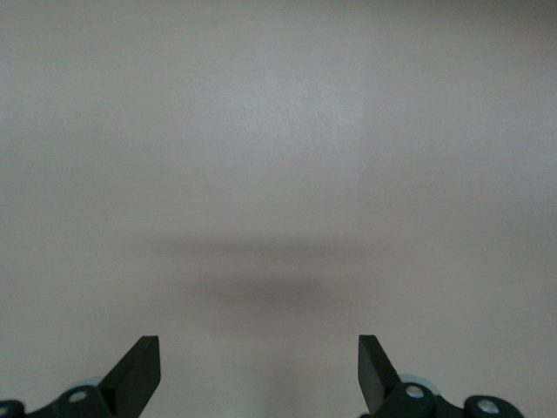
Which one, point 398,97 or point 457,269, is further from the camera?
point 457,269

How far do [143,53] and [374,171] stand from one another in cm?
44.3

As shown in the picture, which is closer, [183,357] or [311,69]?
[311,69]

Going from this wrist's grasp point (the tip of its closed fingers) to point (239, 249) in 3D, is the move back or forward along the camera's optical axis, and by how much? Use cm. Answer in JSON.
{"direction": "forward", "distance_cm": 45.3}

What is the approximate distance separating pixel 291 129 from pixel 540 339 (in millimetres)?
633

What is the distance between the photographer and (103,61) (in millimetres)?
562

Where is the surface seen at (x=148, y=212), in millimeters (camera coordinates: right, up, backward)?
(-238, 1, -603)

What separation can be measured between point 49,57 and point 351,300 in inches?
26.64

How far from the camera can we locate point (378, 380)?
0.379 feet

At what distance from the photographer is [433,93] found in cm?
58.0

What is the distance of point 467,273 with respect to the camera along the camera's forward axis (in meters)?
0.632

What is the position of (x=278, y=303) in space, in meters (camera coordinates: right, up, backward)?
(-0.006, -0.170, -0.634)

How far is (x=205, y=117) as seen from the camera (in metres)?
0.579

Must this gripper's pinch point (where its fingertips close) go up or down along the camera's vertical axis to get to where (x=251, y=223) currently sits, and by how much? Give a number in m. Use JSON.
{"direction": "up", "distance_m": 0.043}

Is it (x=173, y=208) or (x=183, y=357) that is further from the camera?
(x=183, y=357)

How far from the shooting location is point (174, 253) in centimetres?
61.6

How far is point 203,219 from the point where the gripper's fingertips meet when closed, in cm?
46.4

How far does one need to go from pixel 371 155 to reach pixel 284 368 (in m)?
0.437

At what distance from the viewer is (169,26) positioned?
1.821 feet

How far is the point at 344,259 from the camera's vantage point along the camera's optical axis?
2.046 feet

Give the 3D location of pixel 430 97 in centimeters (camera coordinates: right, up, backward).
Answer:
(25.8, 19.9, -58.1)

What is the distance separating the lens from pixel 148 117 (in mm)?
578

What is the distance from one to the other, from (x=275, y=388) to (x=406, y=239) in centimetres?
38.5

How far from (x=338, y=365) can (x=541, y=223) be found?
0.466 metres

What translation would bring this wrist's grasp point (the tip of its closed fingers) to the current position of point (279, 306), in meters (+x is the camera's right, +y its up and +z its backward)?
(0.008, -0.115, -0.471)
